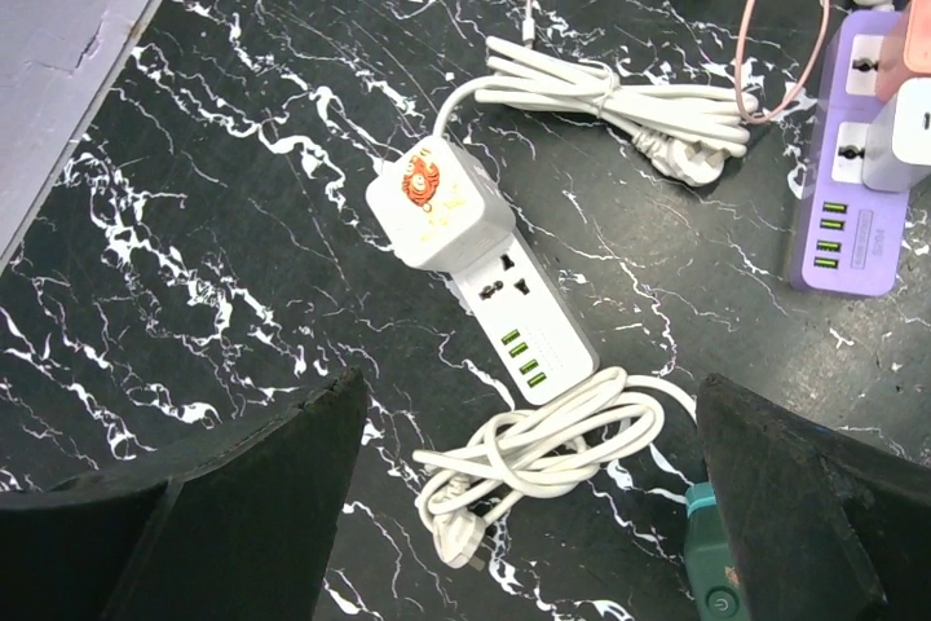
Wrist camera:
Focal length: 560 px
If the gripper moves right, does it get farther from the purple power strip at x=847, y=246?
no
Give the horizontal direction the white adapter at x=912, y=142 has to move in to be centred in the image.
left
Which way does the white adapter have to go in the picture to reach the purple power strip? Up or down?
down
